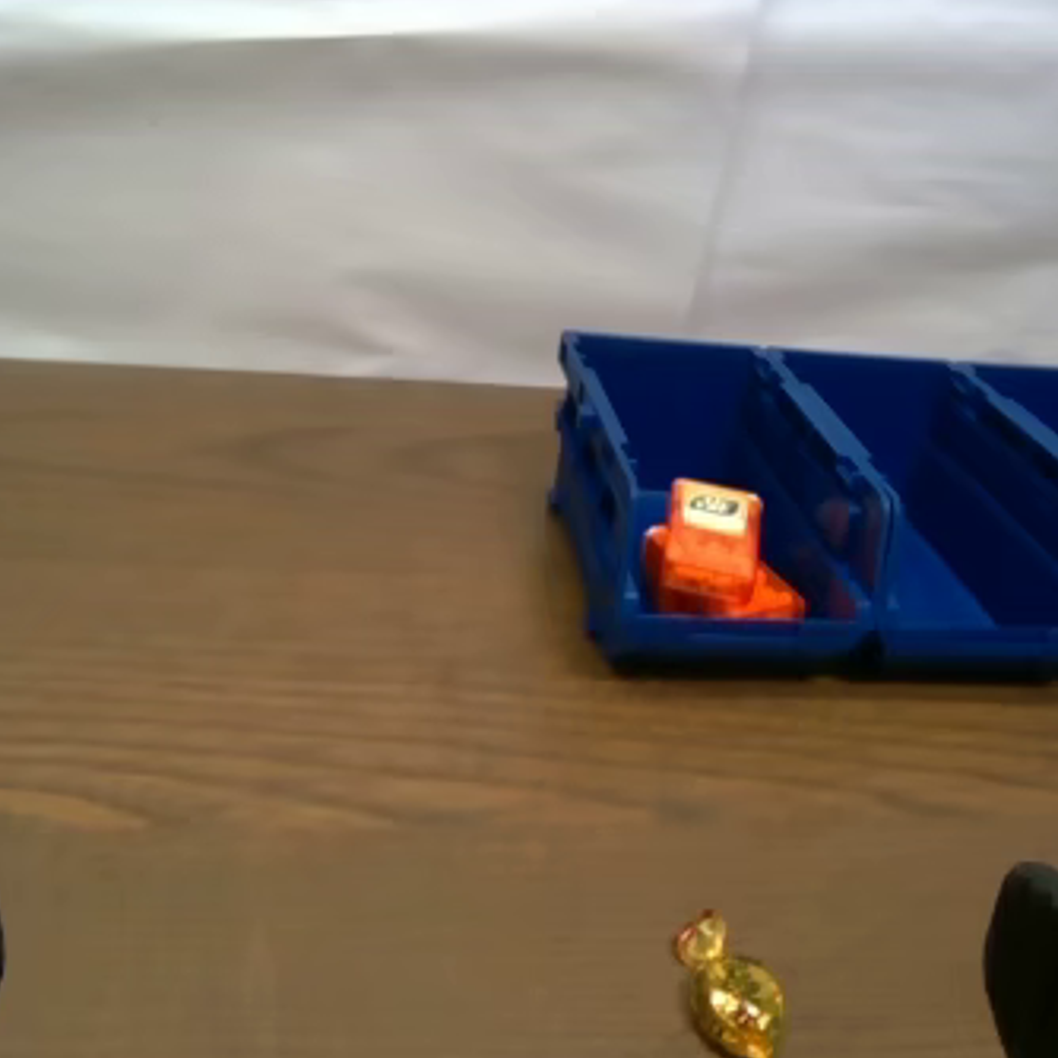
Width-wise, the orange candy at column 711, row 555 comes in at 35 millimeters.
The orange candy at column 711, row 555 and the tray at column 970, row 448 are 167 millimeters apart.
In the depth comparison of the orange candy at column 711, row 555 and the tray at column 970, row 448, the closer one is the orange candy.
